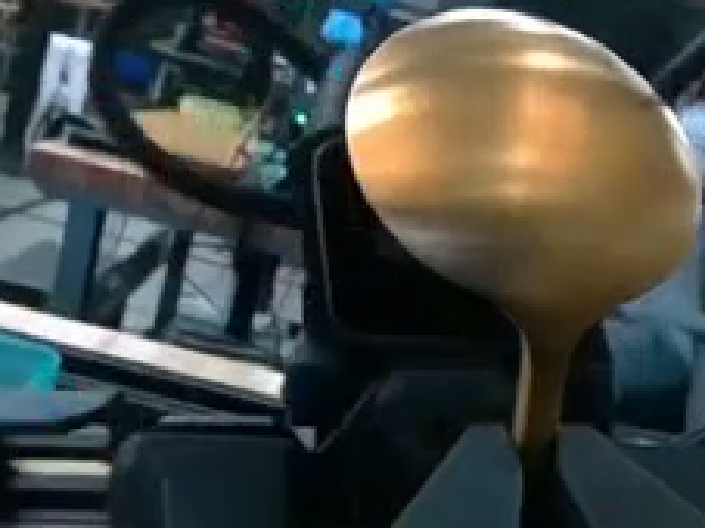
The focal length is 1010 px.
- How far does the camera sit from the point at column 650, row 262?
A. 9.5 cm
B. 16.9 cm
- A
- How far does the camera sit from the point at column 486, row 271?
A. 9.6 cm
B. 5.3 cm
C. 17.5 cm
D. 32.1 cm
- A
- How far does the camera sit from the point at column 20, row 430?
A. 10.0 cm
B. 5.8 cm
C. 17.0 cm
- C
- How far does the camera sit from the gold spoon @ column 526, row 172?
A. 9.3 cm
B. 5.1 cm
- A
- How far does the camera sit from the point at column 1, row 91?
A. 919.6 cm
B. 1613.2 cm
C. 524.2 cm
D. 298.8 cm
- C
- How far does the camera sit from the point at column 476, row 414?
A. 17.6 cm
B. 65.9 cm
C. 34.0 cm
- A
